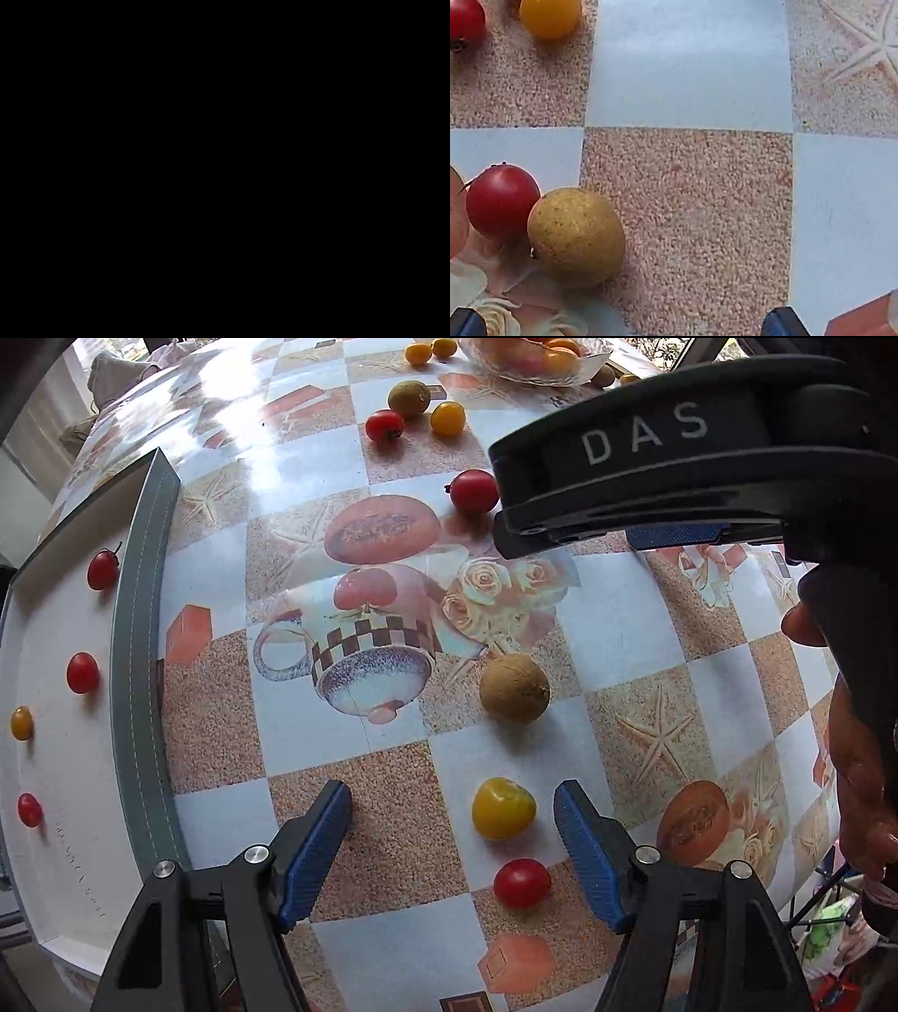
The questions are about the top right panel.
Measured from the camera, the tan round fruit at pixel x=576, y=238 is 12 centimeters away.
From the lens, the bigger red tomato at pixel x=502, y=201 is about 13 centimeters away.
